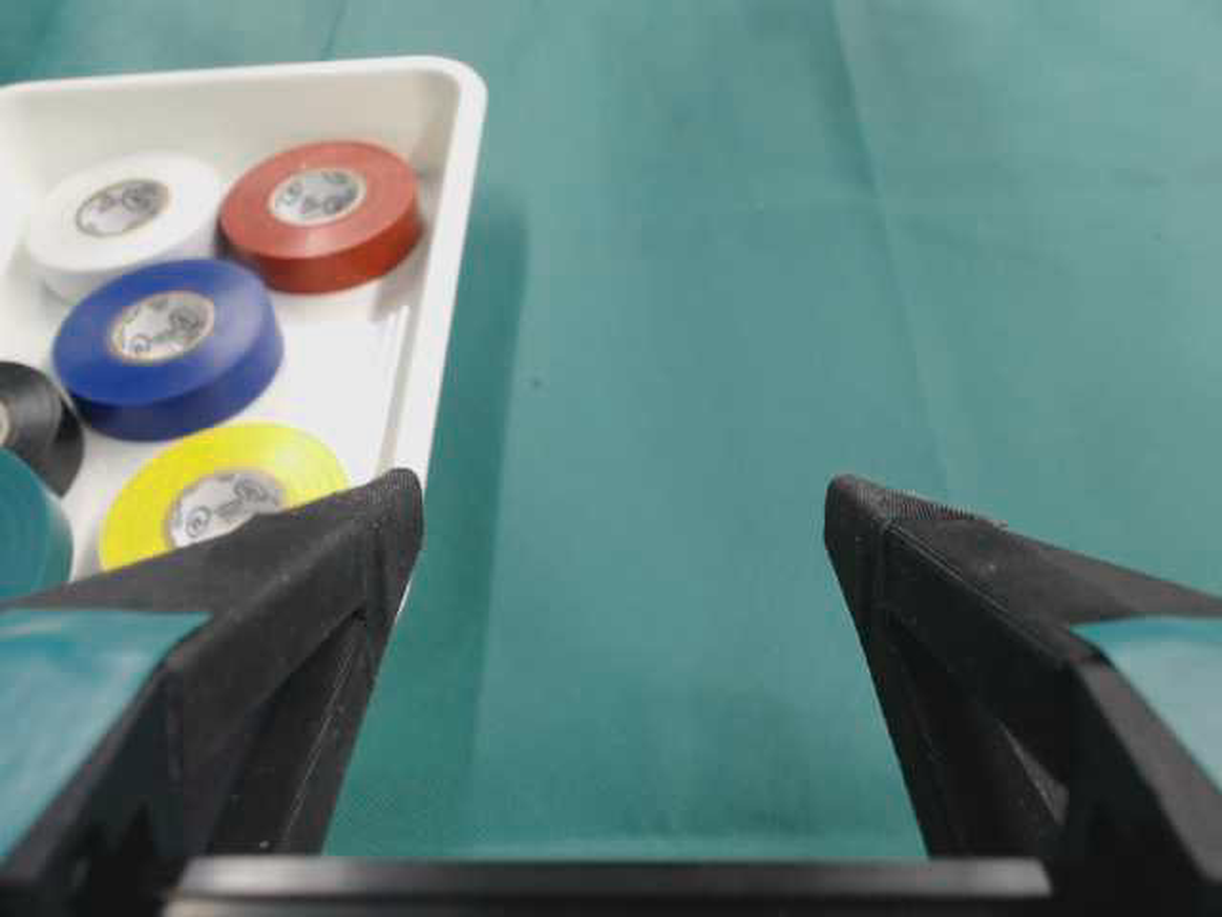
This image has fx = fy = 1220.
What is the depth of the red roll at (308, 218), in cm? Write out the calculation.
Real span ≈ 7.4 cm
Opposite edges: (221, 230), (416, 205)
Span in the image = sqrt((416 - 221)^2 + (230 - 205)^2) = 197 px
Distance from the camera = focal length * real span / span in the image = 1220 * 7.4 / 197 = 45.8 cm
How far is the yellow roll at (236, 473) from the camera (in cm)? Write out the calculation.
Real span ≈ 6.8 cm
Opposite edges: (106, 521), (321, 443)
Span in the image = sqrt((321 - 106)^2 + (521 - 443)^2) = 229 px
Distance from the camera = focal length * real span / span in the image = 1220 * 6.8 / 229 = 36.2 cm
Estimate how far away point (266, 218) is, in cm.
46.2
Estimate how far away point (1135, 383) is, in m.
0.395
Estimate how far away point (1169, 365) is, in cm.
39.9
